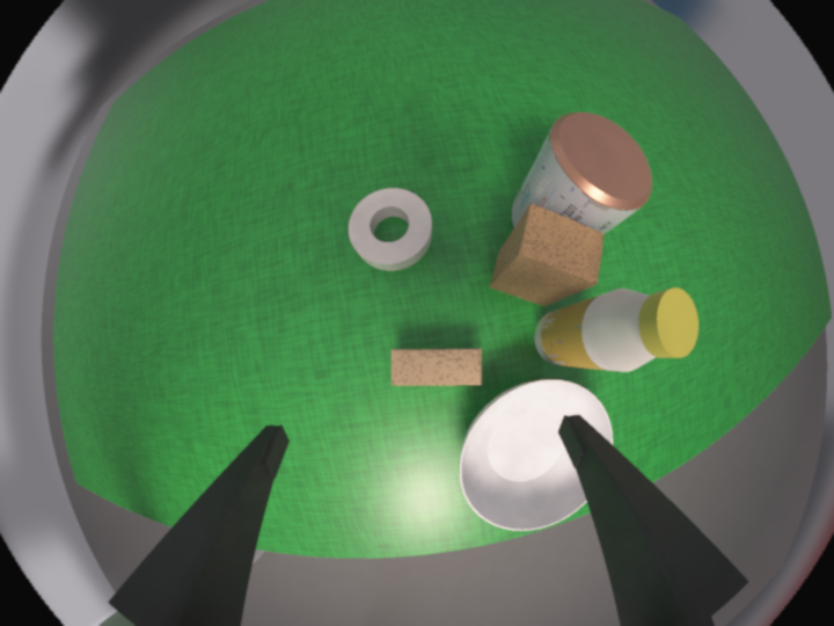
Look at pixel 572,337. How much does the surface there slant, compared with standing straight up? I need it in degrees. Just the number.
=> 0
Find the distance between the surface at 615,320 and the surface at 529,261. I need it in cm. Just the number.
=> 6
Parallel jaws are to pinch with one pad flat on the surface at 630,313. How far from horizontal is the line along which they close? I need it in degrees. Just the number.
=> 20
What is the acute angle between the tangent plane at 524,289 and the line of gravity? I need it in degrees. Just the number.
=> 0
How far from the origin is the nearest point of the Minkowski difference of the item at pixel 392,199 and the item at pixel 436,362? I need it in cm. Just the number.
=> 6
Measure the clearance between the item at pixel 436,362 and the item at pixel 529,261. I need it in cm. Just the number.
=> 5
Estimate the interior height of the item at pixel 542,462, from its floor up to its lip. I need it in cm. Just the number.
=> 4
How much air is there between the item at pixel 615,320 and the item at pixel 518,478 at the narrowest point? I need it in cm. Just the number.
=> 1
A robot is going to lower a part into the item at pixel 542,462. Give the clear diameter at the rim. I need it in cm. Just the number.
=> 12
